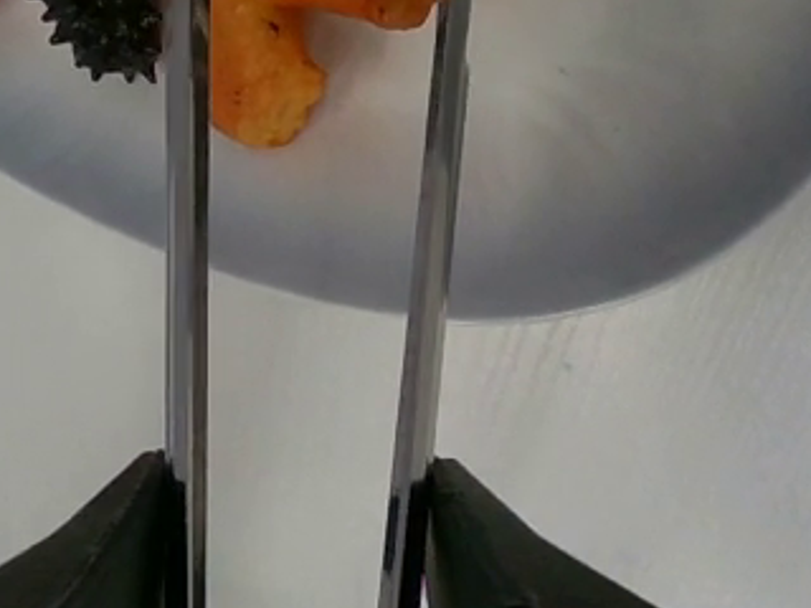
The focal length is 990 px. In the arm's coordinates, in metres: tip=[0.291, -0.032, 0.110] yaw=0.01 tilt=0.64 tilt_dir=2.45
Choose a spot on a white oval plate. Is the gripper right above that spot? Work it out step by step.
White oval plate: at (723, 120)
Where the gripper would land: (472, 323)
Error right in the picture ≈ 0.038 m
Error up in the picture ≈ 0.045 m
Picture right, in the arm's axes = (cos(yaw), sin(yaw)) = (cos(0.01), sin(0.01)) = (1.000, 0.010)
Picture up, in the arm's axes = (-sin(yaw), cos(yaw)) = (-0.010, 1.000)
Move = error right × picture right + error up × picture up = 0.038 × (1.000, 0.010) + 0.045 × (-0.010, 1.000) = (0.038, 0.045) m
Goal = tip + move = (0.291, -0.032) + (0.038, 0.045) = (0.329, 0.013) m
Distance to move = √(0.038² + 0.045²) = 0.059 m
Lined up (within 0.02 m)? 0.059 ≥ 0.02, so no
